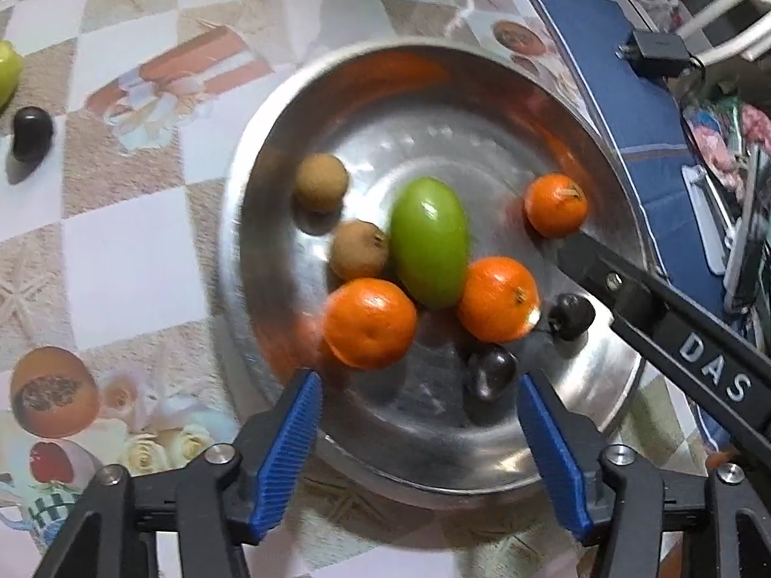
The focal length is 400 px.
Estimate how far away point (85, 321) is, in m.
0.129
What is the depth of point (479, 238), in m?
0.214
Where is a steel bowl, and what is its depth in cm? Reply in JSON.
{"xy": [403, 109], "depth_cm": 20.9}
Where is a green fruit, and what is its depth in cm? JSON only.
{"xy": [428, 227], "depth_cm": 16.4}
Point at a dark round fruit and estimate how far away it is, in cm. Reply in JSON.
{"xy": [573, 315], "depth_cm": 20.5}
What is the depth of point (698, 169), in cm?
32.8
